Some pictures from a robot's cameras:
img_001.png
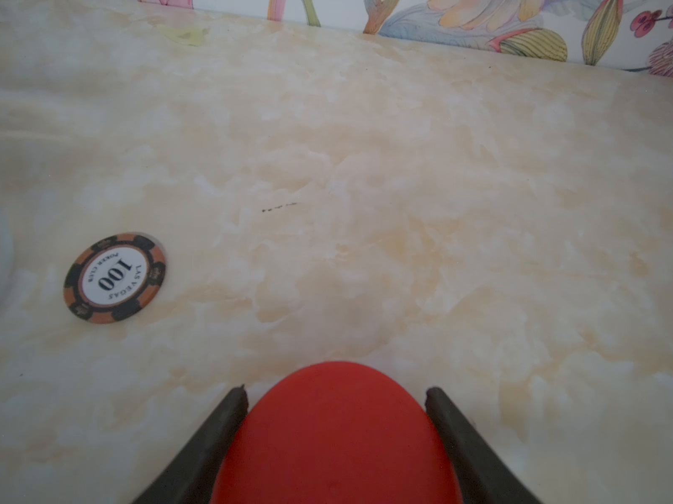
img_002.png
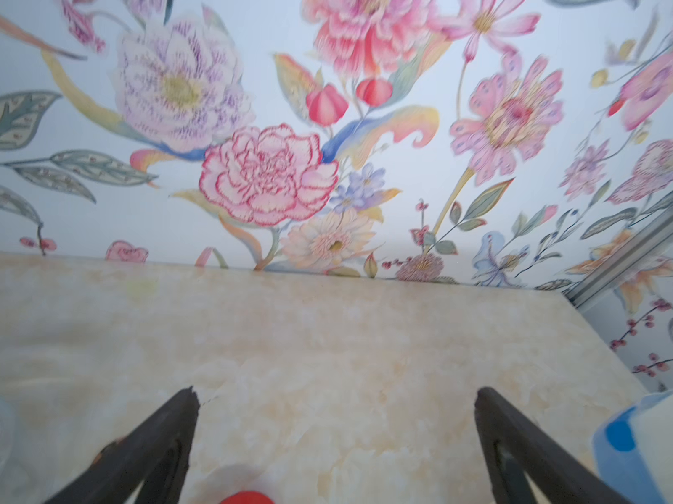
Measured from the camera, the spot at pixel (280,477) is 27.2 centimetres away.
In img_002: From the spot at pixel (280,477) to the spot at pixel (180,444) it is 23.6 centimetres.
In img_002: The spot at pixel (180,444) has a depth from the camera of 8.6 centimetres.
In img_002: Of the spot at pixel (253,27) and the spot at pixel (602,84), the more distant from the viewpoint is the spot at pixel (602,84).
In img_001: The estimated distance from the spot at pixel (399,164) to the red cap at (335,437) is 14.2 centimetres.
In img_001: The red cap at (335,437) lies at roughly 7.8 centimetres from the camera.
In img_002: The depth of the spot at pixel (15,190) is 29.5 centimetres.
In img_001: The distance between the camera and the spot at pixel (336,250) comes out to 14.4 centimetres.
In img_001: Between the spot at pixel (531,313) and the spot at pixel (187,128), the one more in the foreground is the spot at pixel (531,313).
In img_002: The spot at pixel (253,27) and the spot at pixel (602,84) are 41.0 centimetres apart.
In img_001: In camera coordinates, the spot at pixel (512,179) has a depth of 17.5 centimetres.
